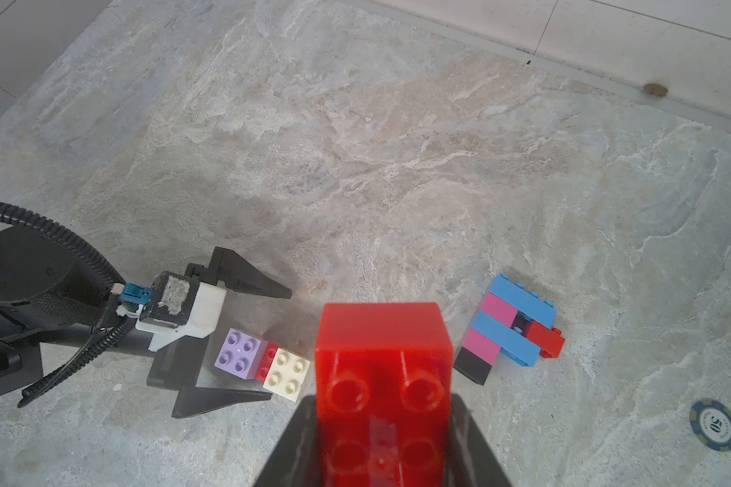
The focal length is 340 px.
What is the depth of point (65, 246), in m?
0.22
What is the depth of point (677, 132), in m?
0.43
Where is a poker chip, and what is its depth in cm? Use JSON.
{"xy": [715, 428], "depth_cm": 31.9}
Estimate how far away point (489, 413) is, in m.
0.34
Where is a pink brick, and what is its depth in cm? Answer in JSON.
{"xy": [479, 343], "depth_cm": 33.2}
